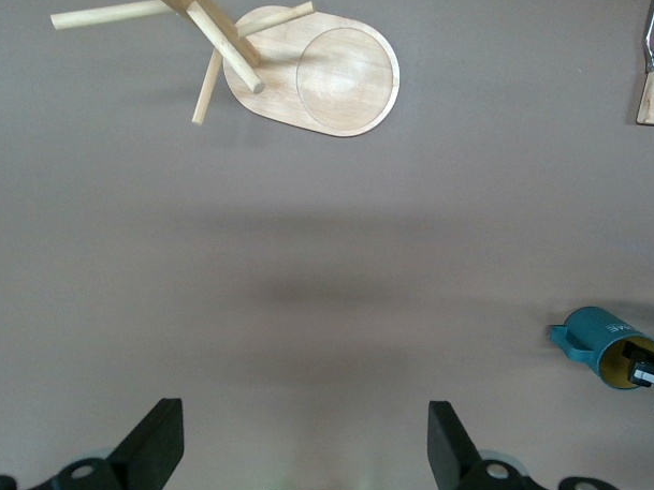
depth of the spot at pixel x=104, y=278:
599 millimeters
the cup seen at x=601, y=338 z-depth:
529 millimeters
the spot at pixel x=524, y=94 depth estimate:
524 millimeters
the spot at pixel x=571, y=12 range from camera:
499 millimeters
